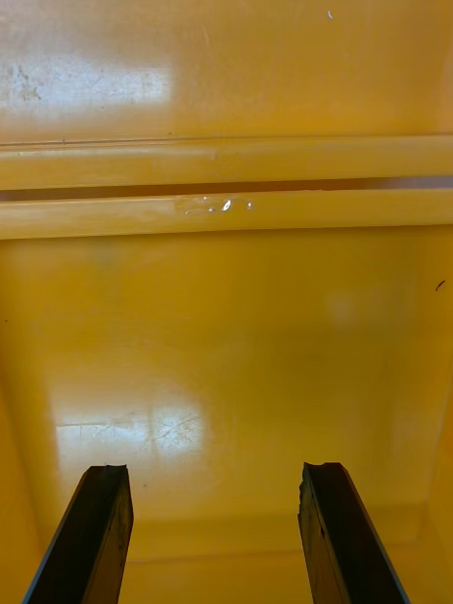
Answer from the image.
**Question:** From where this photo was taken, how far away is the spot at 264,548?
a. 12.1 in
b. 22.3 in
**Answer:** a

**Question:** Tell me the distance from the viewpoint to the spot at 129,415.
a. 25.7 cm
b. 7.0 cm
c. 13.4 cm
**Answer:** a

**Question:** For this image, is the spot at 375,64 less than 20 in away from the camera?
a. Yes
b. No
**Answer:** a

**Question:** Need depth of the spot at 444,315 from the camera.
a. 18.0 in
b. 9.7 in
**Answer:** b

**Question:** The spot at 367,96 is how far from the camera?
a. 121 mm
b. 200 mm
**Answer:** b

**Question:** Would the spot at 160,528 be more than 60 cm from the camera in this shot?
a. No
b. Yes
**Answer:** a

